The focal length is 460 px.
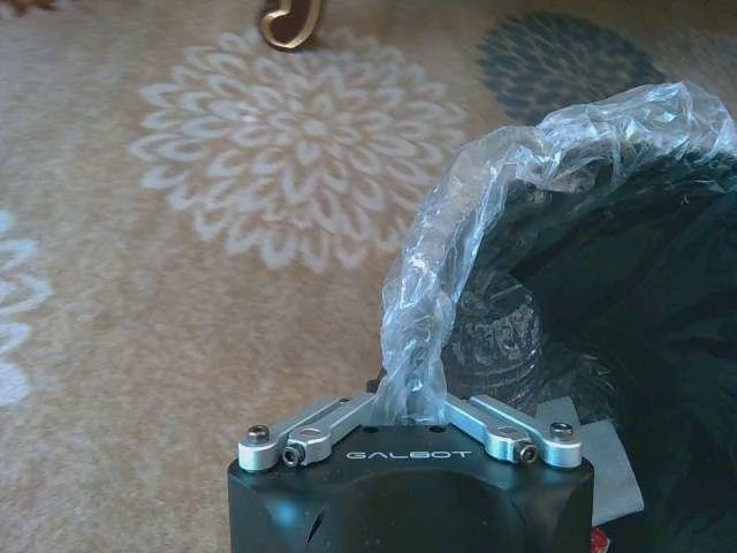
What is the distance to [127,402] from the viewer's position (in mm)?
428

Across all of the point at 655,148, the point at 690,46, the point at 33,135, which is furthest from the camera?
the point at 690,46

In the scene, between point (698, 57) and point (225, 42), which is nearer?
point (225, 42)

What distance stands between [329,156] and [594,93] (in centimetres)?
48.7

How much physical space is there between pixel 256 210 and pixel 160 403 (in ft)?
0.795

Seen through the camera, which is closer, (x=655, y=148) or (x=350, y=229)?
(x=655, y=148)

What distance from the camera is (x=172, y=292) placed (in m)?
0.484

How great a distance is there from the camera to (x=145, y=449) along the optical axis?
41.2 centimetres

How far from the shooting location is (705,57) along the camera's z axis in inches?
34.34

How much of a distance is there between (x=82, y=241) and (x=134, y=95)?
0.227 metres

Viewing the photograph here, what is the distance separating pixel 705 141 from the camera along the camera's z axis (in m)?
0.179

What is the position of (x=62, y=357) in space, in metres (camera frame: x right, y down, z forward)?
(-0.298, 0.073, 0.436)

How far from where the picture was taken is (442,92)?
69.9 cm

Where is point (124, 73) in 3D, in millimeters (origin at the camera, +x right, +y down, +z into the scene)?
(-333, -284, 609)

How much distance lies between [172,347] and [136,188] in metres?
0.207

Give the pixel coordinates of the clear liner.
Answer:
[462, 220]

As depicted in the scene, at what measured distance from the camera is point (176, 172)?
55.3 cm

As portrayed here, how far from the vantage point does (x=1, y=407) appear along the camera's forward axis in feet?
1.337
